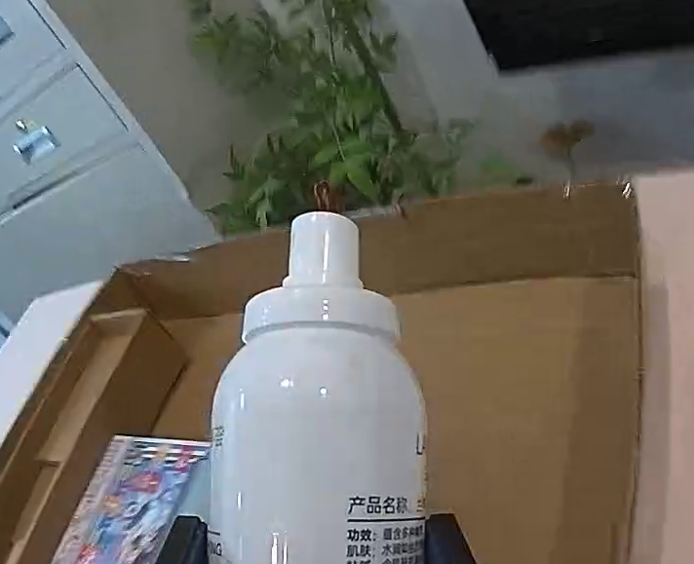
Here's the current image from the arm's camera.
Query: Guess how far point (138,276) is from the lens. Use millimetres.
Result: Approx. 514 mm
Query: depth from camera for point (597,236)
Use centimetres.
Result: Approx. 33.6 cm
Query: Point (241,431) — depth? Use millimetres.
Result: Approx. 106 mm
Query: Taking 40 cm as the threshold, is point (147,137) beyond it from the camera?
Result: Yes
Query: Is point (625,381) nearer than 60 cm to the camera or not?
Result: Yes
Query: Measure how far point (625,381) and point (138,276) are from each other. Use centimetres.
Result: Approx. 40.5 cm
